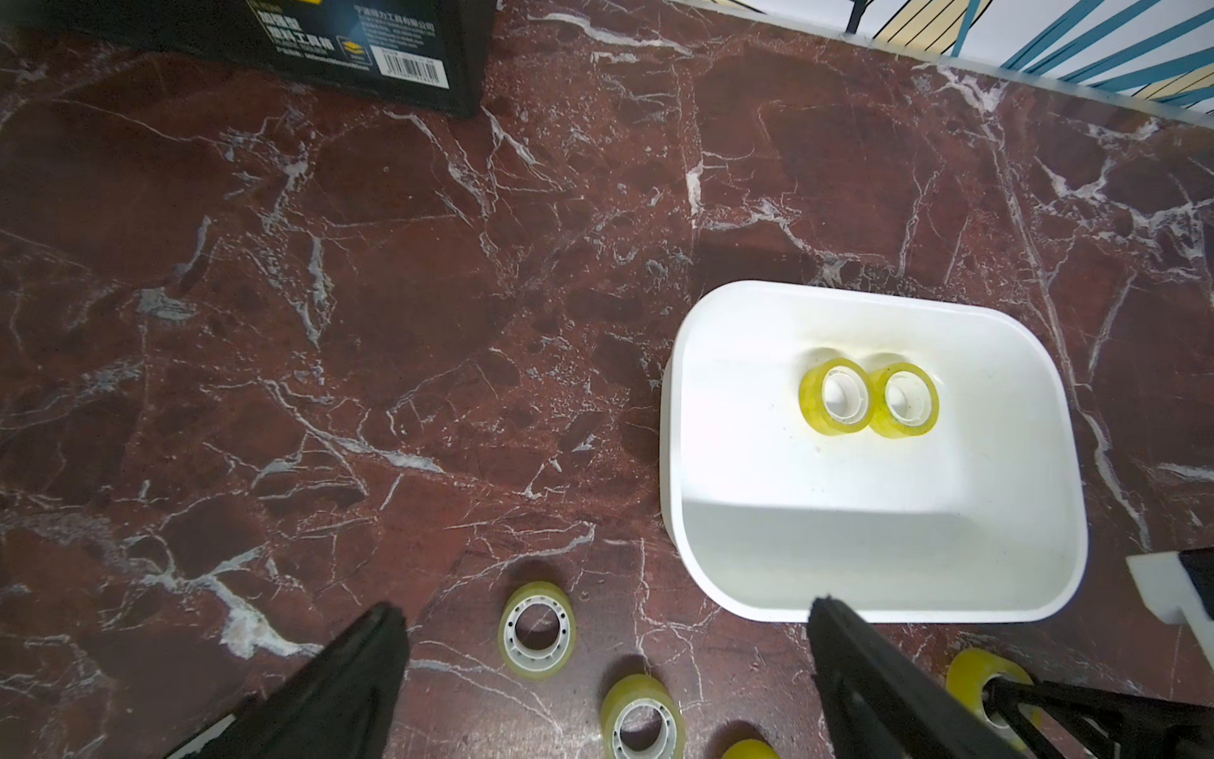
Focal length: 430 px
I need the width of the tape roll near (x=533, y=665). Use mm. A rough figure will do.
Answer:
42 millimetres
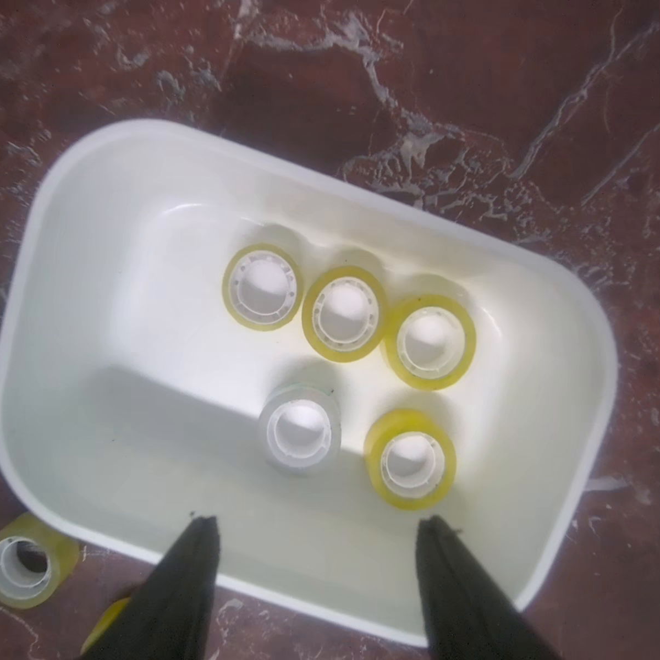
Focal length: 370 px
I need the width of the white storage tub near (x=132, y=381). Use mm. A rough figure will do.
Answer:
163 millimetres
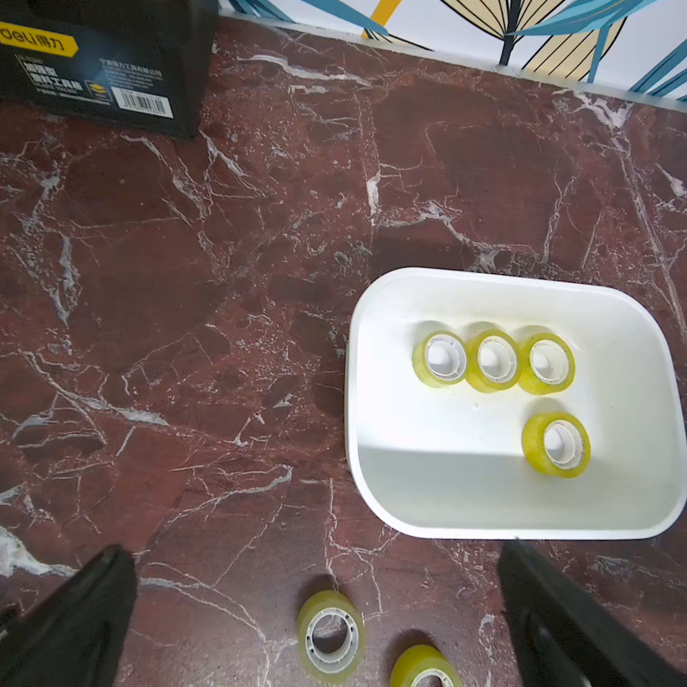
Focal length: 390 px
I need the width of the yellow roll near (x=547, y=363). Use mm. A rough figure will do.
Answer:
49 millimetres
